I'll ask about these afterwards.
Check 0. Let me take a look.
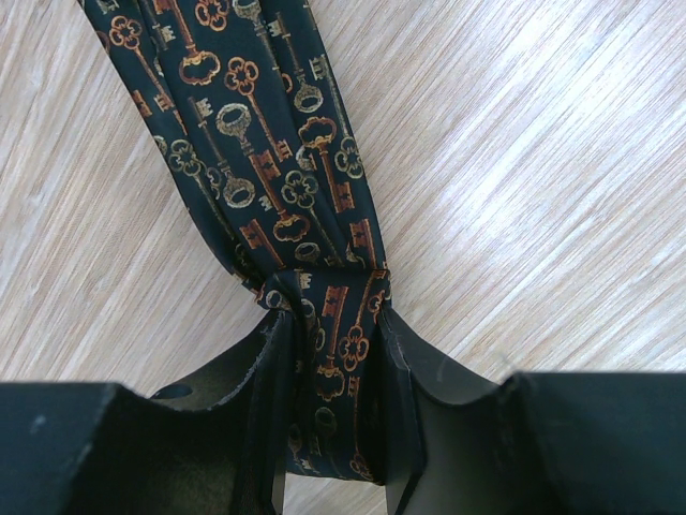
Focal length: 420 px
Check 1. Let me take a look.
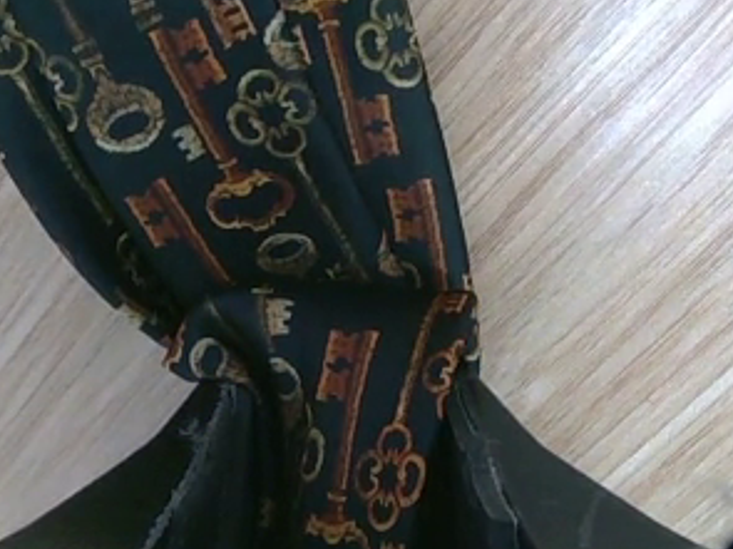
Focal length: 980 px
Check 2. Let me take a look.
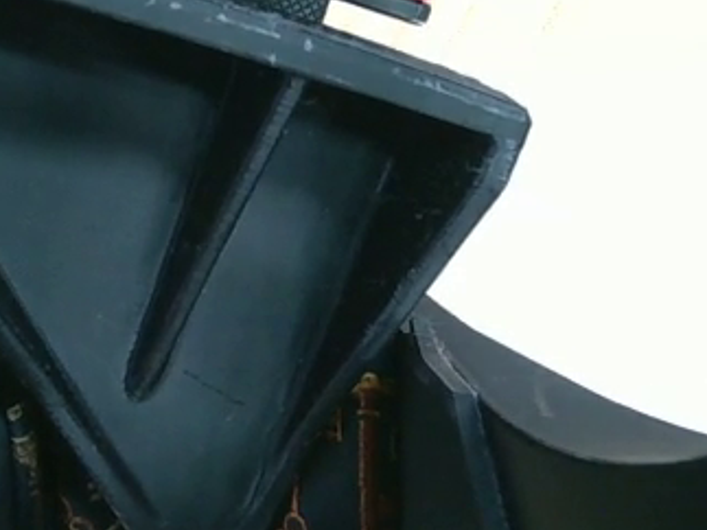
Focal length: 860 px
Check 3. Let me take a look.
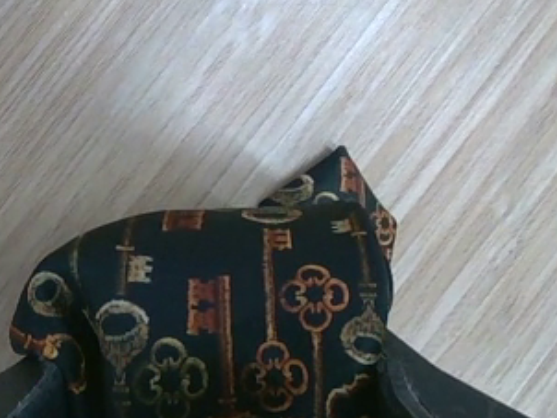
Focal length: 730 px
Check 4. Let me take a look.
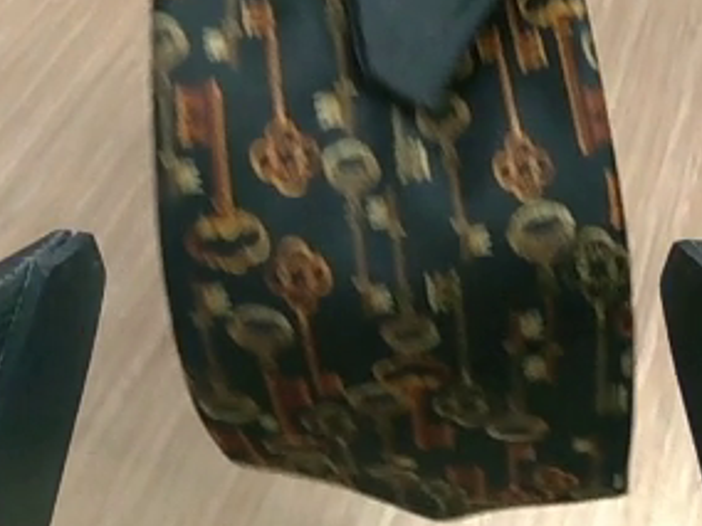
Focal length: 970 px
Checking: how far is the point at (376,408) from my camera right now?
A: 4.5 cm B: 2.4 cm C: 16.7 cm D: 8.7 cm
C
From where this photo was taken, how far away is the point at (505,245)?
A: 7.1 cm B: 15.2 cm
B
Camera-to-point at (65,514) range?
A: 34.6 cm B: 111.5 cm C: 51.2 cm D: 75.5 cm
A
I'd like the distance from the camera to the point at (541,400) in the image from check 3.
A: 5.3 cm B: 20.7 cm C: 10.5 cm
B
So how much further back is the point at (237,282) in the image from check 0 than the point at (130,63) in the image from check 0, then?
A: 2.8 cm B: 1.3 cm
A
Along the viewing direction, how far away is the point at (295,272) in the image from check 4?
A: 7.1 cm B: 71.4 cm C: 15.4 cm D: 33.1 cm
C
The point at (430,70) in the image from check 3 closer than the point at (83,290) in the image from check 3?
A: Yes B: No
B
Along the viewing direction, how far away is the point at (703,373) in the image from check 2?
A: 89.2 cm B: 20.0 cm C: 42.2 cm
B
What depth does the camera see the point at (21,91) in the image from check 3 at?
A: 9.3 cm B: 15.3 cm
B
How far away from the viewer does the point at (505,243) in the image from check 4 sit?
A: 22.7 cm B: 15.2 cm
B
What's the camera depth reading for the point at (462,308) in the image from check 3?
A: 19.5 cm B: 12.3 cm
A
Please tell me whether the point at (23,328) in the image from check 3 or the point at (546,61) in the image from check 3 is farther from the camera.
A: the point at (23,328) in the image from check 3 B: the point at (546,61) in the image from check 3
B
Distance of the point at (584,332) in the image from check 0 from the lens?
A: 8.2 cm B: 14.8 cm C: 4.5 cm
B
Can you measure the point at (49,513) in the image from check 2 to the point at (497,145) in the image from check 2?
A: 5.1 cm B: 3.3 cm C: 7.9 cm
C
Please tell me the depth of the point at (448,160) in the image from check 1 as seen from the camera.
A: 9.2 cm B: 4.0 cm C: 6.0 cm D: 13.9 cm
D
